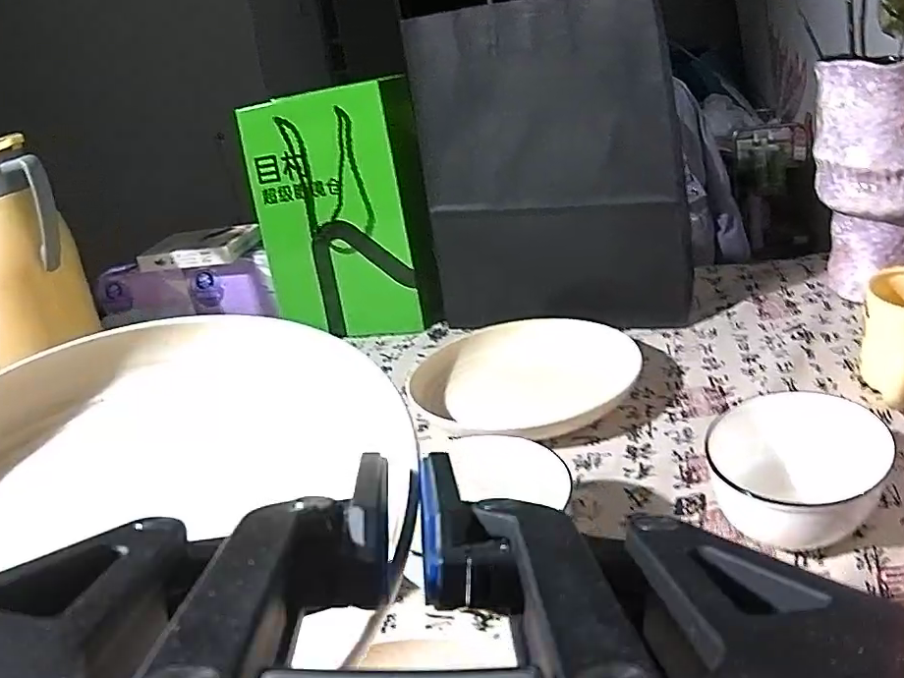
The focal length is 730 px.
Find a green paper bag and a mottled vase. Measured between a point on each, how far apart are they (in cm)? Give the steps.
Green paper bag: at (329, 158), depth ≈ 77.3 cm
Mottled vase: at (875, 131), depth ≈ 57.0 cm
Difference in the image plane ≈ 52.3 cm
Depth difference = 77.3 - 57.0 = 20.3 cm
Distance = sqrt(difference in the image plane^2 + depth difference^2) = sqrt(52.3^2 + 20.3^2) = 56.1 cm
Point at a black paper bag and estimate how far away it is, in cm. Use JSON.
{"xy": [542, 100], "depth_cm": 67.3}
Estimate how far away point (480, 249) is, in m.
0.752
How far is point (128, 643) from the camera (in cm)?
6.8
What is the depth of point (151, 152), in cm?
318.6
